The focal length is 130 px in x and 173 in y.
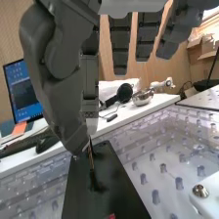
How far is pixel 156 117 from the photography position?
0.285 meters

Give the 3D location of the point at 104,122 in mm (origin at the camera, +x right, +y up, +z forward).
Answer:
(-33, -50, 656)

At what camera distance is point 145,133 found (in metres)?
0.234

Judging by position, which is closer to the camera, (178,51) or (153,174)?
(153,174)

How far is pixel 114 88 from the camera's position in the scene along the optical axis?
0.993m

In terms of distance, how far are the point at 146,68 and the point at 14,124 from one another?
7.962 ft

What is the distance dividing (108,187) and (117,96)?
781 millimetres

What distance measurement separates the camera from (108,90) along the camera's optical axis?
38.81 inches

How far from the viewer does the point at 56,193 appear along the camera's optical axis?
0.540 ft

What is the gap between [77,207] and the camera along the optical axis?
0.121 metres

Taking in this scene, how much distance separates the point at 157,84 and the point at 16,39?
2.621m

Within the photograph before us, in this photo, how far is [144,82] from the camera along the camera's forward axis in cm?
264.3

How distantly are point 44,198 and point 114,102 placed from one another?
0.779 m

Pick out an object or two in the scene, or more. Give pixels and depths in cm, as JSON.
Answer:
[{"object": "lit monitor", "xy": [22, 93], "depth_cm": 87.7}, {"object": "black plate", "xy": [110, 193], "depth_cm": 12.4}, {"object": "shiny bowl", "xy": [142, 98], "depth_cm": 68.7}]

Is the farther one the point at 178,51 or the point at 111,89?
the point at 178,51

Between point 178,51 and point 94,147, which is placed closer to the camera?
point 94,147

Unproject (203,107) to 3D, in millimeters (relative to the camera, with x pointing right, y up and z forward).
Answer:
(177, 3, 253)

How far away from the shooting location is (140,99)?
0.690 meters
